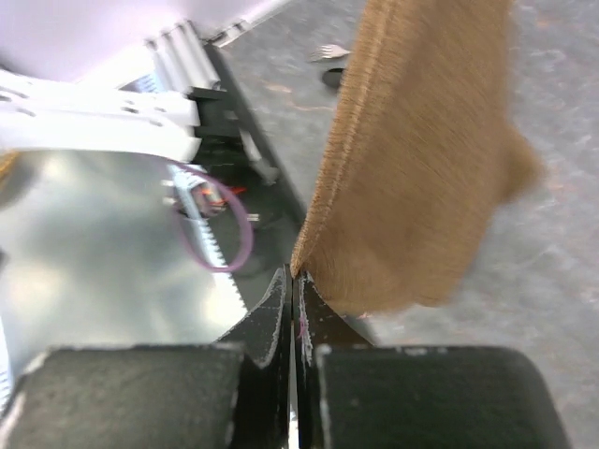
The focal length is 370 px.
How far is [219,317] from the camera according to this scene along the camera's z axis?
1.622ft

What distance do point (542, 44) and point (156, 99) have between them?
0.533m

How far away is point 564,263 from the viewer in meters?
0.441

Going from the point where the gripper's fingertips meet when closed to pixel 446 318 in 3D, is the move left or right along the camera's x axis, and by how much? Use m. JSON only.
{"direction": "right", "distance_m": 0.185}

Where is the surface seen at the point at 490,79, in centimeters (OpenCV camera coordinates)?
(12.6, -9.5, 23.6)

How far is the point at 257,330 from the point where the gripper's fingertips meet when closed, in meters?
0.064

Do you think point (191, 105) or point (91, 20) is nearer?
point (191, 105)

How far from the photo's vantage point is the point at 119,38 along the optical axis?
0.629 metres

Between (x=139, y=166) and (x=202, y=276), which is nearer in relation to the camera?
(x=202, y=276)

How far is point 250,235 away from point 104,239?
9.20 inches

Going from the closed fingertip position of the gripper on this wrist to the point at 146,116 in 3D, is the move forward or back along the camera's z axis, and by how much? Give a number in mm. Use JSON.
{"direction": "forward", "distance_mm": 219}

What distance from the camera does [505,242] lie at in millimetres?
458

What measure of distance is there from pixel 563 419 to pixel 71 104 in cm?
60.1

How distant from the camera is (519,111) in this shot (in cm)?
49.9

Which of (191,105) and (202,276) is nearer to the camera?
(191,105)

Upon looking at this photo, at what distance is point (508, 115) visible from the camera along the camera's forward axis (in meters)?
0.501

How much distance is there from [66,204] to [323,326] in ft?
2.058

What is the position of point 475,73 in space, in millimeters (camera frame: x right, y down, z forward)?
(110, -94, 223)

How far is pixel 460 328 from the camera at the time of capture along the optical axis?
0.442m

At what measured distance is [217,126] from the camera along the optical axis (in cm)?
40.7

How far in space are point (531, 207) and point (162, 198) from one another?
0.514 m

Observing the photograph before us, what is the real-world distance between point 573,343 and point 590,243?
0.404ft

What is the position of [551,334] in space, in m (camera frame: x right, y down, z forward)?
(0.297, 0.128, 0.424)

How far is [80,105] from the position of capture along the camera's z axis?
335 mm

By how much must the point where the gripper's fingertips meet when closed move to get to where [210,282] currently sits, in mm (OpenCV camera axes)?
(-120, 59, 360)

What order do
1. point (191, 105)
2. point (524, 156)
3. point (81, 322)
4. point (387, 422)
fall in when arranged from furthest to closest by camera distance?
point (81, 322)
point (524, 156)
point (191, 105)
point (387, 422)

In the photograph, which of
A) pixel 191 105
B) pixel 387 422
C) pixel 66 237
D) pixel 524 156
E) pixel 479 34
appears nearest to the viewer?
pixel 387 422
